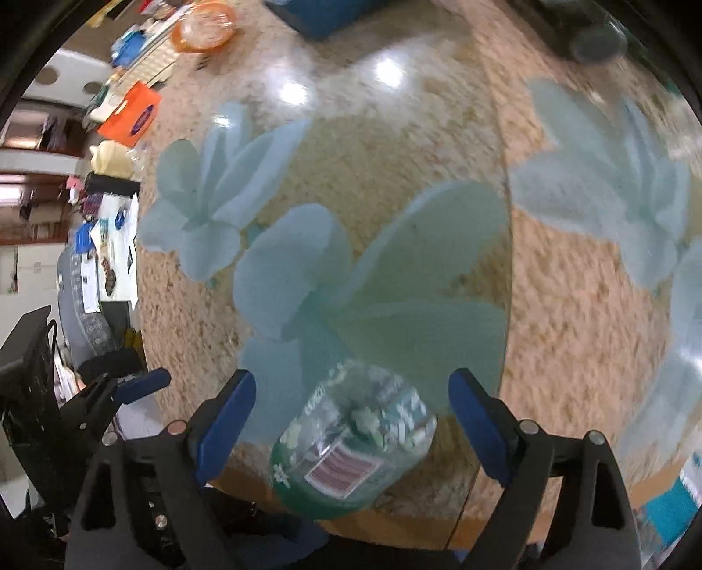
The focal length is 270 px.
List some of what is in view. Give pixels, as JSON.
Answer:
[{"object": "cup", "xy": [351, 443]}]

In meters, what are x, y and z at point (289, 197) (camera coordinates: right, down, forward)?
(-0.039, -0.062, 0.154)

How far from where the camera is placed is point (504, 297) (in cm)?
12.6

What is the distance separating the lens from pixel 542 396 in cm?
12.4

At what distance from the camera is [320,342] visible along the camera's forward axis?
0.159 meters

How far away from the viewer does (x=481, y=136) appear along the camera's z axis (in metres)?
0.118

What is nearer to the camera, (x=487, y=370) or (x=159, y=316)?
(x=487, y=370)

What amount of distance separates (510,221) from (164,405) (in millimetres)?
352

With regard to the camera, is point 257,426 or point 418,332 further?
point 257,426

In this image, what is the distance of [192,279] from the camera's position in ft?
0.612

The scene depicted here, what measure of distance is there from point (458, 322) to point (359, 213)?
0.080 meters

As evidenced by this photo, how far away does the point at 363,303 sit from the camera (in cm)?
14.9

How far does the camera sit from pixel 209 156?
170 millimetres

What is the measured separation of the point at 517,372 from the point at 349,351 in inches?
3.91

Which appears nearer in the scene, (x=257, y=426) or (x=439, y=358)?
(x=439, y=358)

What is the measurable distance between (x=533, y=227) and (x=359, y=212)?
97 mm

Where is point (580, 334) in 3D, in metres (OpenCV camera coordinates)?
(0.131, 0.021, 0.114)

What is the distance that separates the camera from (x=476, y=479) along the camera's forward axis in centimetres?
14.0
